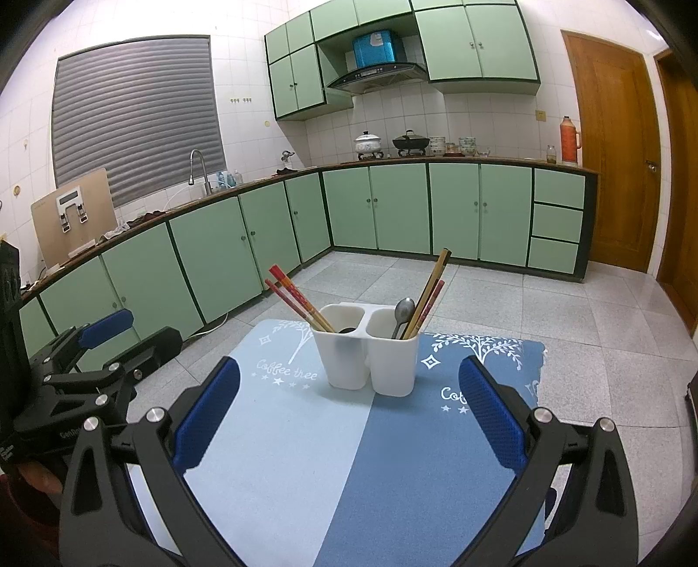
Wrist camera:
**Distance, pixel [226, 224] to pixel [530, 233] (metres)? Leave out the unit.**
1.960

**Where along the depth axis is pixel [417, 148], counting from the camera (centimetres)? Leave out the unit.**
186.4

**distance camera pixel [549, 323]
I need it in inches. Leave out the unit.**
44.7

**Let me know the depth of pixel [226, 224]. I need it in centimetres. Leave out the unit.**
149.6

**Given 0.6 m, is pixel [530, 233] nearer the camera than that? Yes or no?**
no

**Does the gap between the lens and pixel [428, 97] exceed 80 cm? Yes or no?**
yes

